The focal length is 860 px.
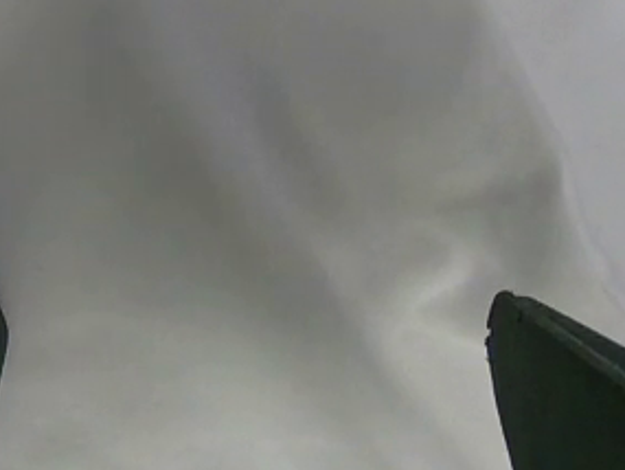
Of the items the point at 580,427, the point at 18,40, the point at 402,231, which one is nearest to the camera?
the point at 580,427

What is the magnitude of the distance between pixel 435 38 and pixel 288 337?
6.6 centimetres

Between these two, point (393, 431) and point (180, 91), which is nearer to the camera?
point (180, 91)

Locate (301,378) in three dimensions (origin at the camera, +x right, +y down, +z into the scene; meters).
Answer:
(-0.003, 0.030, 0.182)

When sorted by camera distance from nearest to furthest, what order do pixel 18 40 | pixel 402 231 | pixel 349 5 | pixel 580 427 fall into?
pixel 580 427 < pixel 18 40 < pixel 349 5 < pixel 402 231

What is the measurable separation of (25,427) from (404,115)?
0.09 metres

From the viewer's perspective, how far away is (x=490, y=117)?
0.18 m

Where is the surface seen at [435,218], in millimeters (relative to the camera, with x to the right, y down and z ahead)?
(25, -4, 181)

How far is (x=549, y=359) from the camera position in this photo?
0.12 m

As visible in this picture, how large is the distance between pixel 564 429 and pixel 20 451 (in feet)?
0.33

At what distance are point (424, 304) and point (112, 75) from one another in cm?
8.5

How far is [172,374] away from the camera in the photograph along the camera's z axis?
0.557 feet

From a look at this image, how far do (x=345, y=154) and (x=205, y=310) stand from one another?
0.04m

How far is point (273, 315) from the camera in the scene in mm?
174

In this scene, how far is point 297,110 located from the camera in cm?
15.9

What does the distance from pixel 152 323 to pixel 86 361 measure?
1.4 cm

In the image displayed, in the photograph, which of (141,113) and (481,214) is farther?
(481,214)

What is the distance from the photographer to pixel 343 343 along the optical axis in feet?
0.60

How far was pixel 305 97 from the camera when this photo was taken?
159mm

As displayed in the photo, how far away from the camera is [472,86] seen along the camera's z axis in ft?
0.56

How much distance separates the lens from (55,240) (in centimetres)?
15.0

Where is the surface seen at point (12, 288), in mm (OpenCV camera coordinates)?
(-54, 10, 150)

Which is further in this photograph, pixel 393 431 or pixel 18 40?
pixel 393 431
